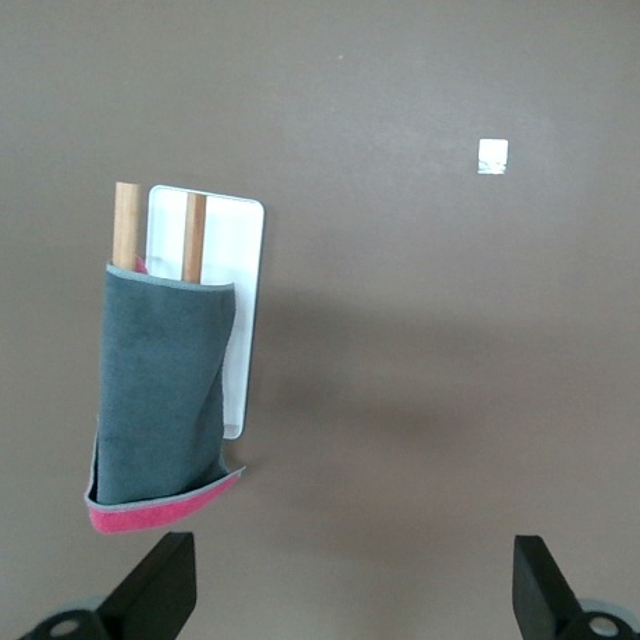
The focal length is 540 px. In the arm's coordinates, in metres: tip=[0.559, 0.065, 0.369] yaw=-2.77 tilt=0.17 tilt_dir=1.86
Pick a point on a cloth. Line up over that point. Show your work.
Cloth: pixel (156, 404)
Going straight down, the gripper lands at: (385, 305)
Error right in the image ≈ -0.180 m
Error up in the image ≈ -0.053 m
Image right, in the arm's axes = (cos(yaw), sin(yaw)) = (cos(-2.77), sin(-2.77)) = (-0.932, -0.363)
Image up, in the arm's axes = (-sin(yaw), cos(yaw)) = (0.363, -0.932)
Move = error right * image right + error up * image up = -0.180 * (-0.932, -0.363) + (-0.053) * (0.363, -0.932) = (0.149, 0.115) m
Goal = tip + move = (0.559, 0.065) + (0.149, 0.115) = (0.708, 0.180) m
Length of the move = sqrt(0.149^2 + 0.115^2) = 0.188 m
Lined up to begin with (within 0.02 m)? 0.188 >= 0.02, so no
